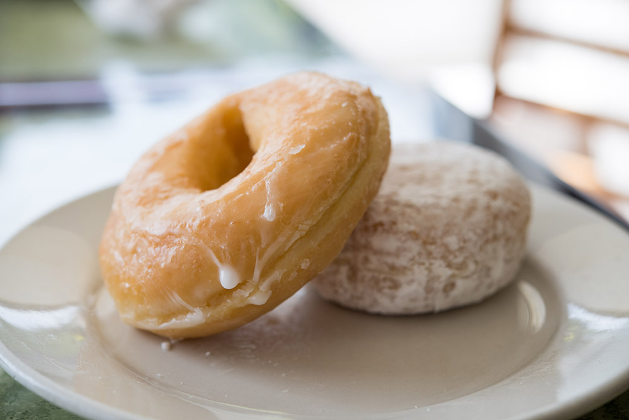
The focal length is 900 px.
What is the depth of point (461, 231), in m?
0.29
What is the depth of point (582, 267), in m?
0.31
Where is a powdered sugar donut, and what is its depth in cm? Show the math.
Location: (433, 233)
Endpoints: (334, 301), (518, 176)
Size in pixels = √((518 - 334)² + (301 - 176)²) = 222 px
Physical size ≈ 7.4 cm
Distance from the camera = focal length · physical size / size in pixels = 900 · 7.4 / 222 = 30.0 cm
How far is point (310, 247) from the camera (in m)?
0.27
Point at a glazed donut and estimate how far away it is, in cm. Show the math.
Location: (243, 204)
Endpoints: (117, 308), (377, 98)
Size in pixels = √((377 - 117)² + (308 - 98)²) = 334 px
Physical size ≈ 10.0 cm
Distance from the camera = focal length · physical size / size in pixels = 900 · 10.0 / 334 = 26.9 cm
